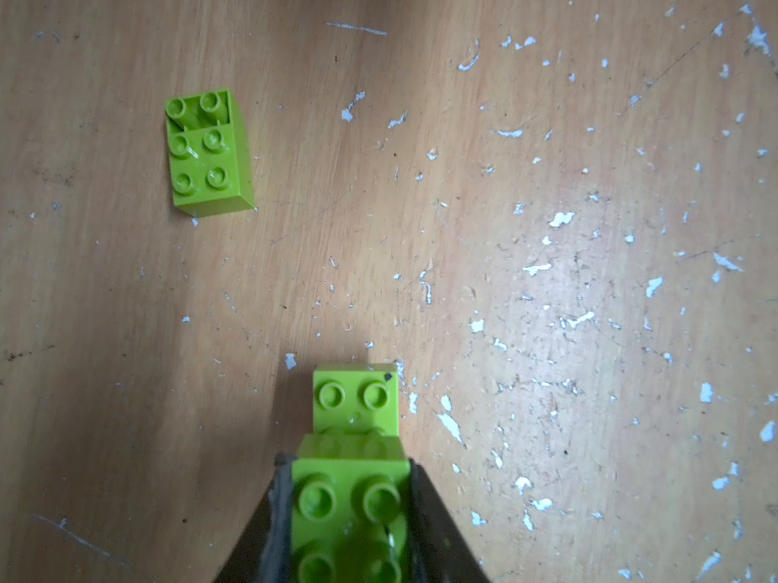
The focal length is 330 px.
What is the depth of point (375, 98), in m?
0.162
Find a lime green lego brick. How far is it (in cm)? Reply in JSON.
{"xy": [354, 389], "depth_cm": 10.9}
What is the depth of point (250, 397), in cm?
16.0
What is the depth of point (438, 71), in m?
0.161
